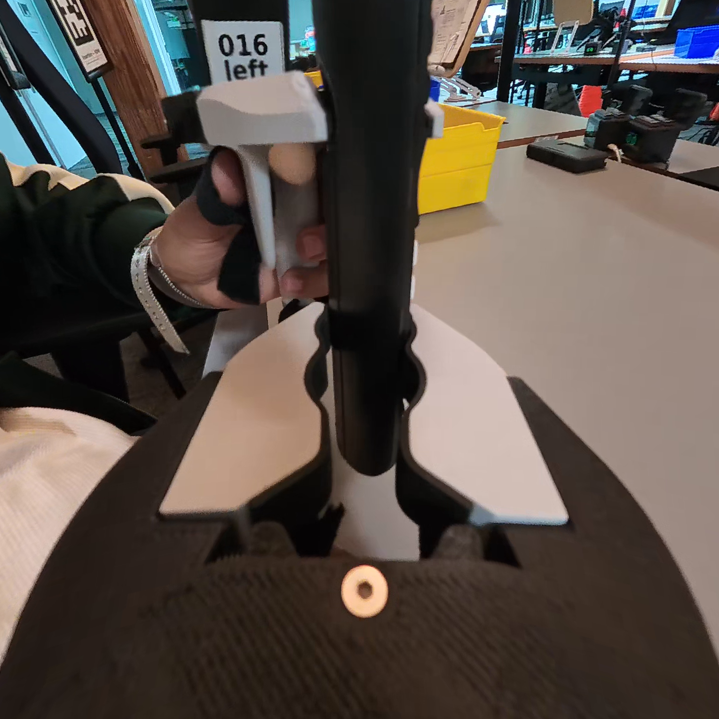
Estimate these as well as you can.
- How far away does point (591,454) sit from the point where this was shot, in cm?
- 7.7 centimeters
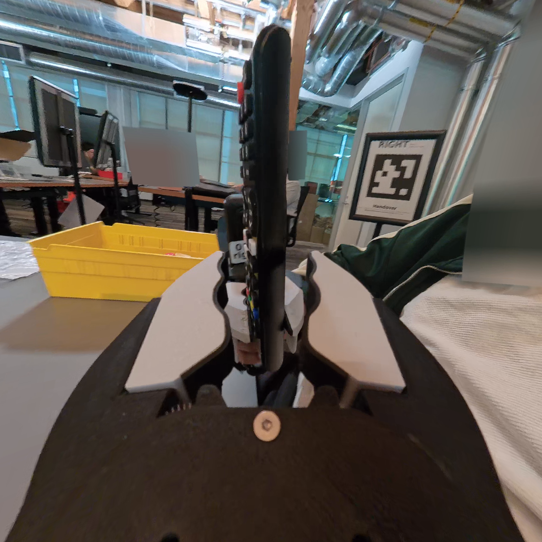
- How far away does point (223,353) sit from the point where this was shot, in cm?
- 7.1 centimeters
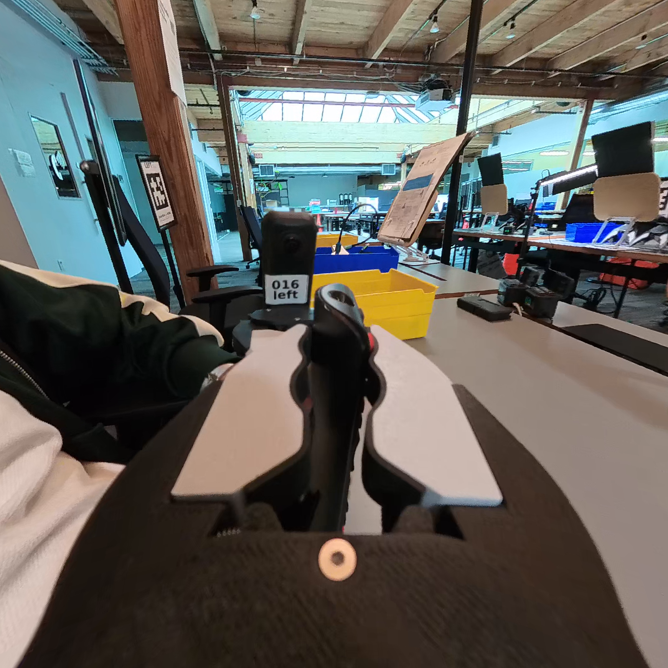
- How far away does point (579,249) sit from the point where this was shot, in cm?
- 179.2 centimeters
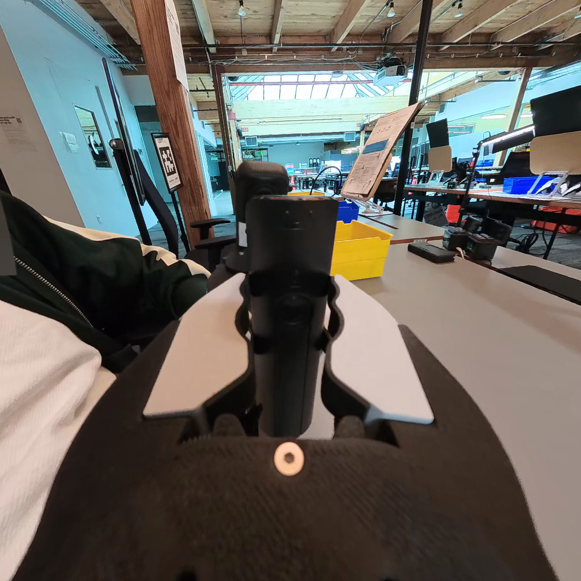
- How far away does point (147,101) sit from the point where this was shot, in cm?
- 487.4 centimeters
